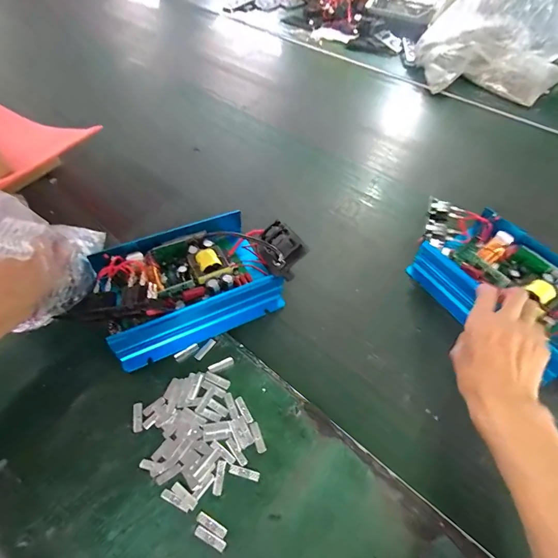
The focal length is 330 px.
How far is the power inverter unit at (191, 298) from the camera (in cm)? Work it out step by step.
Edges: (63, 319), (289, 228)
Physical size ≈ 32.4 cm
Apparent size = √((289 - 63)² + (319 - 228)²) = 244 px
Distance = focal length × physical size / apparent size = 330 × 32.4 / 244 = 43.8 cm
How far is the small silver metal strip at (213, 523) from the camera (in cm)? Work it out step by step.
Edges: (197, 515), (226, 535)
Physical size ≈ 3.3 cm
Apparent size = √((226 - 197)² + (535 - 515)²) = 35 px
Distance = focal length × physical size / apparent size = 330 × 3.3 / 35 = 31.1 cm
